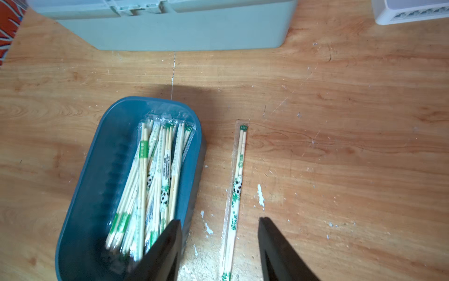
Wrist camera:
quick check: the dark blue plastic storage box at (80, 194) left or right of the tool tip
left

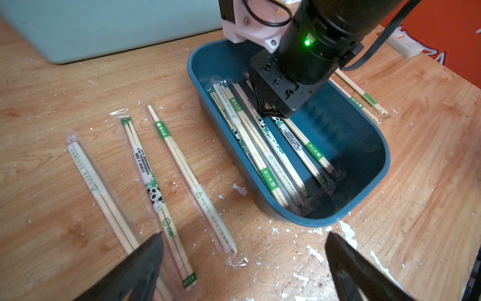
quick check: the storage box at (351, 135) left or right of the tool tip
right

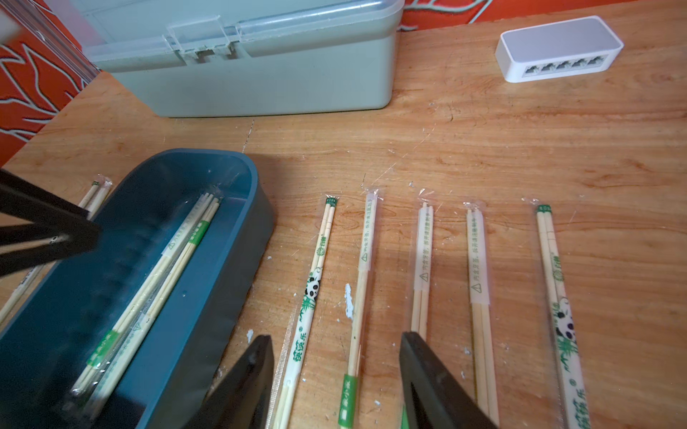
quick check: the grey-green lidded box at (260, 81) left or right of the tool tip
left

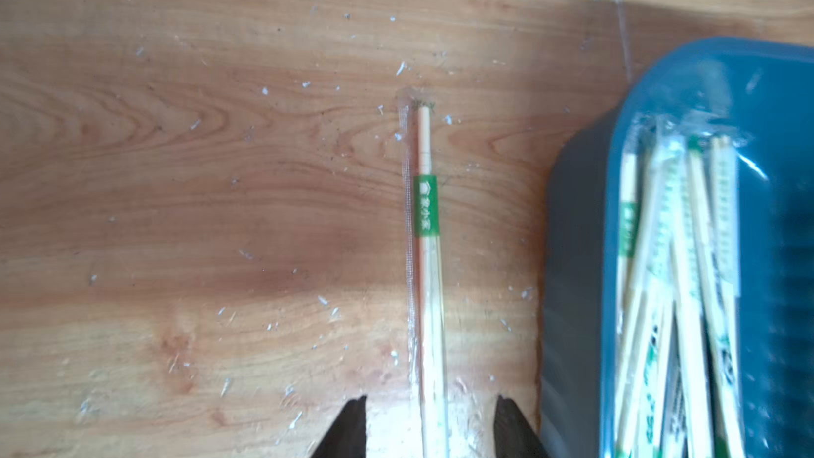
quick check: the blue storage box at (575, 257) left or right of the tool tip
right

